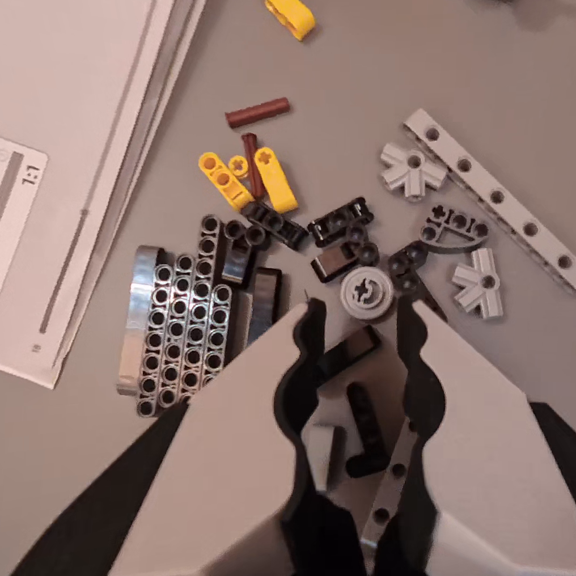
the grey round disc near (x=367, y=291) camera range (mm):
159
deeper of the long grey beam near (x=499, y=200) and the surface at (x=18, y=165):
surface at (x=18, y=165)
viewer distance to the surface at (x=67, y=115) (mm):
202
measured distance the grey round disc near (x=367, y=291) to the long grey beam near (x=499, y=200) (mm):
58
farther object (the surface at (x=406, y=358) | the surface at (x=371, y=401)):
surface at (x=371, y=401)
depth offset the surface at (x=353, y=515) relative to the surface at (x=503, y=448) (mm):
72
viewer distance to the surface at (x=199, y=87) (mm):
200
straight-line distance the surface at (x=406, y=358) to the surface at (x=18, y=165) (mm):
168
